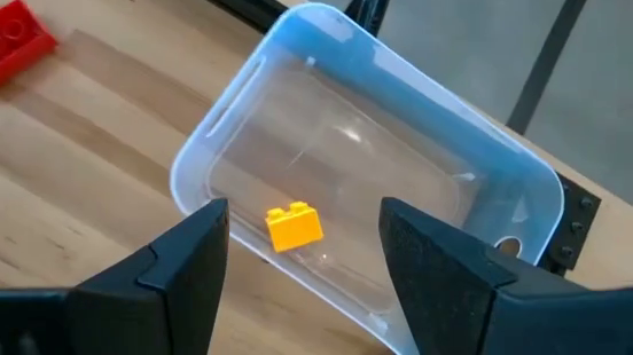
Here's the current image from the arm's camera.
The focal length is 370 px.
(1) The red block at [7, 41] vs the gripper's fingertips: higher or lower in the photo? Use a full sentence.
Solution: The red block at [7, 41] is higher in the photo.
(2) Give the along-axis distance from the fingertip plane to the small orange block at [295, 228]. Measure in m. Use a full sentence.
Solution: The forward distance from the fingertips along the gripper's pointing direction to the small orange block at [295, 228] is 0.109 m.
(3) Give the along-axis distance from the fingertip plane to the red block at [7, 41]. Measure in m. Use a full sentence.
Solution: The forward distance from the fingertips along the gripper's pointing direction to the red block at [7, 41] is 0.157 m.
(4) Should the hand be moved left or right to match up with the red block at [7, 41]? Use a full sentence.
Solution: Horizontally, the red block at [7, 41] is offset from the gripper to the left.
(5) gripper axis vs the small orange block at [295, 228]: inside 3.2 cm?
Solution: nope
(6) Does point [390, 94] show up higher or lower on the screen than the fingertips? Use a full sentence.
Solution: In the photo, point [390, 94] appears higher than the fingertips.
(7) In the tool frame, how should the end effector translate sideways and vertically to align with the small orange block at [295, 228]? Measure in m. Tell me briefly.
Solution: It's 0.003 m to the right and 0.074 m down.
